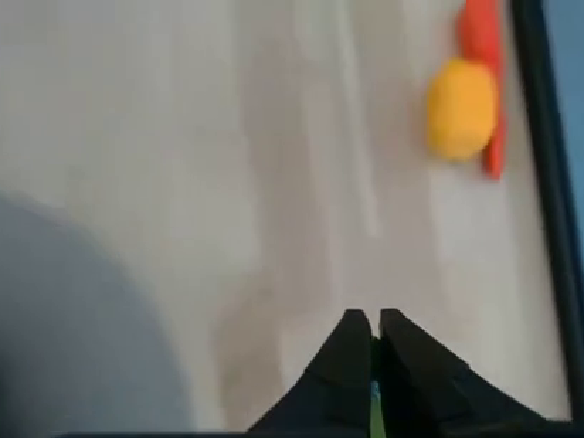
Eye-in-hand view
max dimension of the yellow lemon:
7 cm
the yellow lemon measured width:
5 cm
